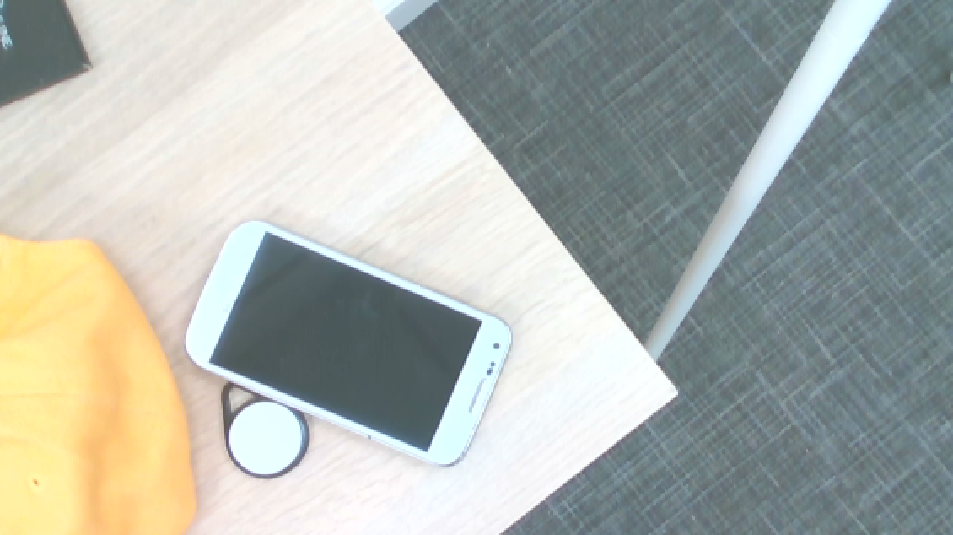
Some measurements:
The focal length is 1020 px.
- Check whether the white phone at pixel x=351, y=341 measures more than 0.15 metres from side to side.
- no
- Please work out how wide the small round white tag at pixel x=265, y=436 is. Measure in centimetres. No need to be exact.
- Roughly 4 centimetres.
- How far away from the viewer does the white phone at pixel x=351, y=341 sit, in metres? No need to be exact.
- Close to 0.43 metres.
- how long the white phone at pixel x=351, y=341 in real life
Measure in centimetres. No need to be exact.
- close to 13 centimetres
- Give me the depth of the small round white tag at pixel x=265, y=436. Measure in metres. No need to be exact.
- The camera is 0.43 metres from the small round white tag at pixel x=265, y=436.
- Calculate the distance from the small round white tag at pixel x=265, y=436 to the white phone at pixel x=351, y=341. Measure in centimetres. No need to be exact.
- My estimate is 5 centimetres.
